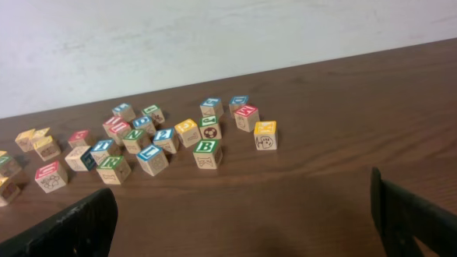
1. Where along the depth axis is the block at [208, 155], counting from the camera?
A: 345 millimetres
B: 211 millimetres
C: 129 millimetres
A
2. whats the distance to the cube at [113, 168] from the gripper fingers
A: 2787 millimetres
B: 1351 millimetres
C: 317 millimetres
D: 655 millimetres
C
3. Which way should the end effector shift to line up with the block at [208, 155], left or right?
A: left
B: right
A
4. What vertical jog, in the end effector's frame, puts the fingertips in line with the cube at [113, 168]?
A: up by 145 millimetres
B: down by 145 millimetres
B
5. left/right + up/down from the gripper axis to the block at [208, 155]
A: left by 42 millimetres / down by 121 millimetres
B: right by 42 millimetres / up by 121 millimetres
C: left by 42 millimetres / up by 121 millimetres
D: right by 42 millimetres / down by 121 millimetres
A
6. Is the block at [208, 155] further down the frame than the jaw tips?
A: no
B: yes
A
